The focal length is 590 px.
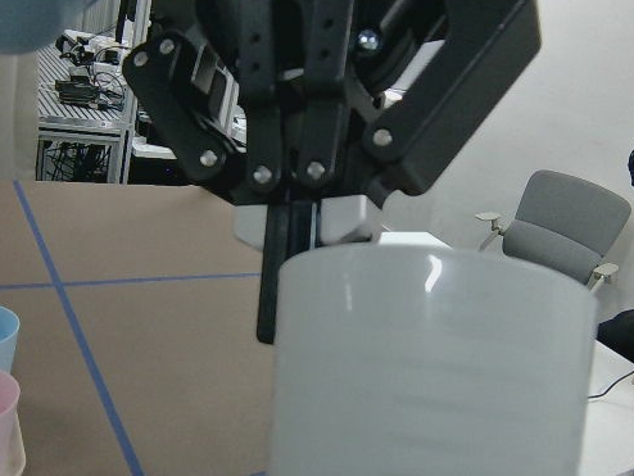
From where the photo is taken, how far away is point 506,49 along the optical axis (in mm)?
158

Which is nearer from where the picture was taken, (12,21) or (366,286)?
(366,286)

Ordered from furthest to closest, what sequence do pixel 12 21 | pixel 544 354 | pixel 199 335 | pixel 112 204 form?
pixel 112 204 → pixel 199 335 → pixel 12 21 → pixel 544 354

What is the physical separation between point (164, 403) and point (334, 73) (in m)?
0.556

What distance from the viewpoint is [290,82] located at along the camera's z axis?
0.175 m

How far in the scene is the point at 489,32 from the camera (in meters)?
0.152

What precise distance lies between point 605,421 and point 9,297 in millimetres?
952

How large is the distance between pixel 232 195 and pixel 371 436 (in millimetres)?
84

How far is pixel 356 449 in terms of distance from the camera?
12.8cm

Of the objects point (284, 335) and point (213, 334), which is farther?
point (213, 334)

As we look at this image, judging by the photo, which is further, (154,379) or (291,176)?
(154,379)

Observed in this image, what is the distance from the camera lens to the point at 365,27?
6.78 inches

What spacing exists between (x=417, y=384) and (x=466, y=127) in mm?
78

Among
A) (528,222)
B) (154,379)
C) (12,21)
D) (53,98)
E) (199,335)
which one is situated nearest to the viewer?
(12,21)

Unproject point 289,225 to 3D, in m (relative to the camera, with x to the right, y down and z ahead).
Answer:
(-0.008, -0.004, 0.165)

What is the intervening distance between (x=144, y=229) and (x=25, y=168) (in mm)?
843

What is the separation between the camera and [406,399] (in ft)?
0.408

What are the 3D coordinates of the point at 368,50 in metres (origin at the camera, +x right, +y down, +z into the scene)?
(0.015, -0.054, 0.171)

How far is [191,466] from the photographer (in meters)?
0.568

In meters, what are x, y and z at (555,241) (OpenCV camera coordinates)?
(1.021, 0.016, 2.505)

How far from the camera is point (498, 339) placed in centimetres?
12.6

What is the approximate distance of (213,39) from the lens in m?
0.202
